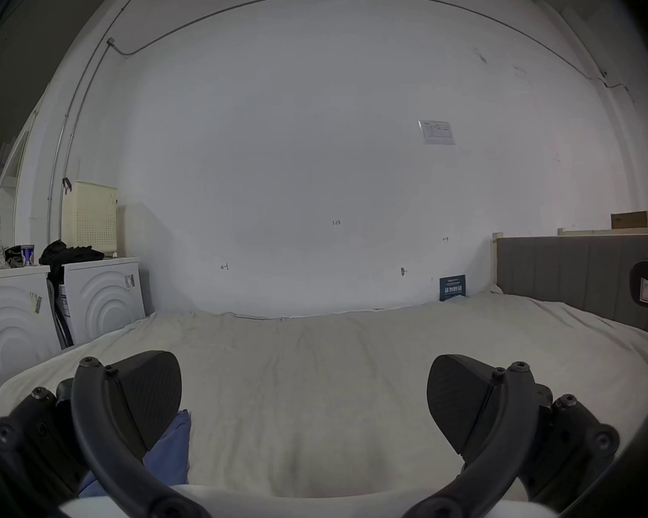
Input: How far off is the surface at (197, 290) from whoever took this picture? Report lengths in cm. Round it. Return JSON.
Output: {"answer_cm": 120}
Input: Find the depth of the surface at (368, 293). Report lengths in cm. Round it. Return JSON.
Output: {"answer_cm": 117}
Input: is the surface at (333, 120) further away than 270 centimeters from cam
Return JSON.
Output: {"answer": false}
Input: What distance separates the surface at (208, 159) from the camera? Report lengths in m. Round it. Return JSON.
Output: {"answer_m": 1.14}
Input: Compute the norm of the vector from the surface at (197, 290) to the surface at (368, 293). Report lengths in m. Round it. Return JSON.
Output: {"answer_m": 1.00}
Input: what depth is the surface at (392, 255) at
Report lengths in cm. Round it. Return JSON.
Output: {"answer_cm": 115}
